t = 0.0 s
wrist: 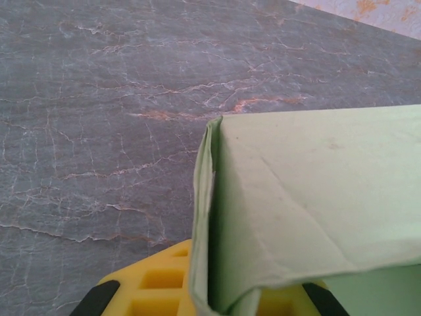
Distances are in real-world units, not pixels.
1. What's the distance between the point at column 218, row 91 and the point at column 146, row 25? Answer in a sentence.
My estimate is 11.9 cm.
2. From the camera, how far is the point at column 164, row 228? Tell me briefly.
Maybe 16.2 cm.
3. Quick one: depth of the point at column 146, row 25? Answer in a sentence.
I'd estimate 28.2 cm.
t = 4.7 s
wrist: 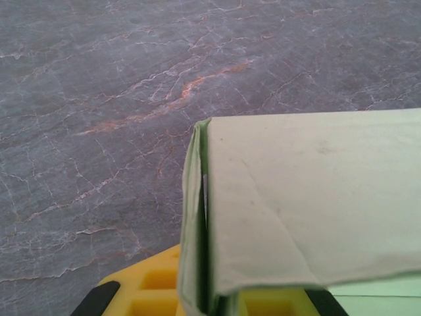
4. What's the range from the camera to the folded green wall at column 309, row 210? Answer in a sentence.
The depth is 7.5 cm.
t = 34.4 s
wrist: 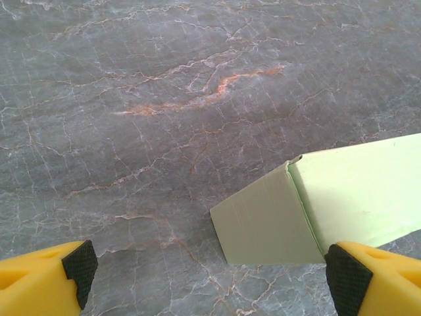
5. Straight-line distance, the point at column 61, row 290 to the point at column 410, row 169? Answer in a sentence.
They're about 15.3 cm apart.
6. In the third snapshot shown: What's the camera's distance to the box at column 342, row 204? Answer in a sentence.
The depth is 10.5 cm.
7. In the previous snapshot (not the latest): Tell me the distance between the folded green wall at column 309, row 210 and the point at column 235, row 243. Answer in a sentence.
It comes to 2.4 cm.
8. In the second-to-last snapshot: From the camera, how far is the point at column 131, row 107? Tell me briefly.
Roughly 22.1 cm.
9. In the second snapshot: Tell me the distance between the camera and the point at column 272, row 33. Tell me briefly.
Around 29.3 cm.
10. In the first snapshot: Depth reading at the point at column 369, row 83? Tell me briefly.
32.4 cm from the camera.
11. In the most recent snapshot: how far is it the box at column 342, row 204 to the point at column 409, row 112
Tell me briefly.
Best guess: 28.4 cm.
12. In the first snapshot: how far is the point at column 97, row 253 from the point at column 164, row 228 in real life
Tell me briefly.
Estimated: 4.0 cm.
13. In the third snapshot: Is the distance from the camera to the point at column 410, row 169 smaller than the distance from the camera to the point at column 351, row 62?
Yes.
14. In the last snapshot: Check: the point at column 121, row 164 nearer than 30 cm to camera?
Yes.
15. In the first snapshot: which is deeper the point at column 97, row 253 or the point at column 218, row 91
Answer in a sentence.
My answer is the point at column 218, row 91.
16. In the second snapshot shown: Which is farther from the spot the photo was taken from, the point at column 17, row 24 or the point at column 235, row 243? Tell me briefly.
The point at column 17, row 24, I'd say.
